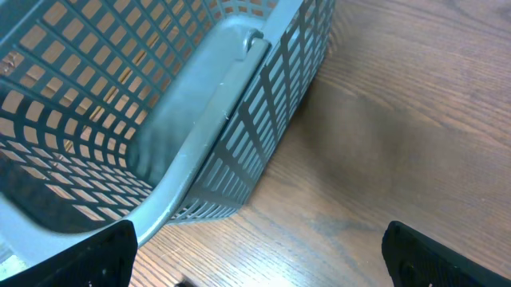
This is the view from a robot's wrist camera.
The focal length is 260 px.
### how far the grey basket at <153, 86> from gripper fingers
I need it in millimetres.
412 mm away.

